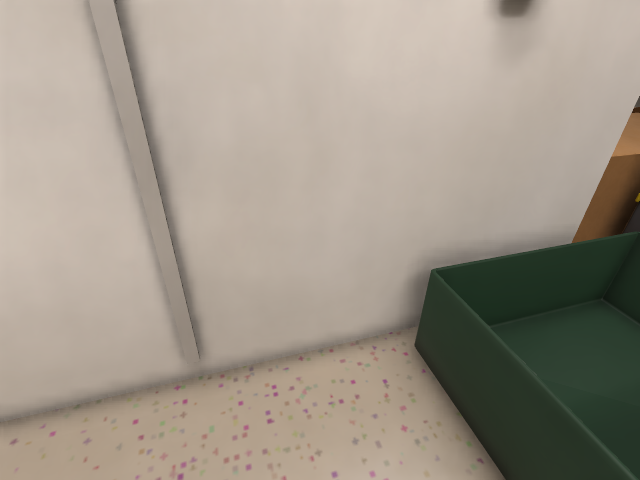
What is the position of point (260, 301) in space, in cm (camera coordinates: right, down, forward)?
(-9.5, 9.8, 55.5)

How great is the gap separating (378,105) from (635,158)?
2.165 ft

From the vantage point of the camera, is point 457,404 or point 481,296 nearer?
point 457,404

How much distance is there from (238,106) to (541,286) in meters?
0.647

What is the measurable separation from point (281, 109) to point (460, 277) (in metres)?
0.404

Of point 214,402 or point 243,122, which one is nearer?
point 243,122

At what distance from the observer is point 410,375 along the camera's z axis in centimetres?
60.8

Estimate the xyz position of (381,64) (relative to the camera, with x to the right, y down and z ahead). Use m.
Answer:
(0.075, -0.214, 0.424)

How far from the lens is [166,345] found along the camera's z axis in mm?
544

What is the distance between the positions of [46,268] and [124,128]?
0.690 feet

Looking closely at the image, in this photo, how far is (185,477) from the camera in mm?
465

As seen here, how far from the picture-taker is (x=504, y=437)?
45.6cm

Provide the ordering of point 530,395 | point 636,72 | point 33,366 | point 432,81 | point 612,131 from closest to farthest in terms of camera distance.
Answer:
point 530,395
point 432,81
point 33,366
point 636,72
point 612,131

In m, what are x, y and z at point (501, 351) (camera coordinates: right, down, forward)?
(0.229, 0.141, 0.440)

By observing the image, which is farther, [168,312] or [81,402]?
[81,402]

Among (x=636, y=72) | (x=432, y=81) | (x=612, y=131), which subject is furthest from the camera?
(x=612, y=131)

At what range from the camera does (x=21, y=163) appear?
0.366 metres

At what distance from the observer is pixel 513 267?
2.055ft

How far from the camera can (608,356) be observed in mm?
641

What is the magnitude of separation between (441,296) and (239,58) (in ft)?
1.427

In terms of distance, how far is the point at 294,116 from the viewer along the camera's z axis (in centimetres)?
42.5

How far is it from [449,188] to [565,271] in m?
0.336

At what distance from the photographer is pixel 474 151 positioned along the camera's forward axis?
0.531 metres
